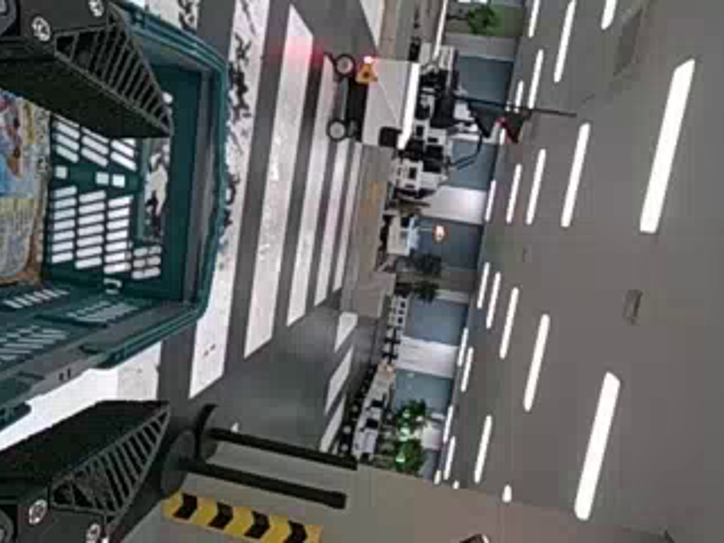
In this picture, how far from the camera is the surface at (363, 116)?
4.322 meters
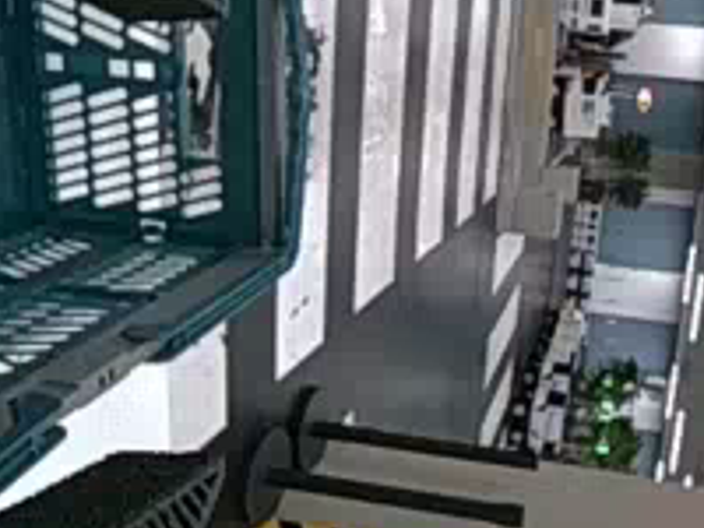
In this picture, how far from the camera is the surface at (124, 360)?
0.311 meters
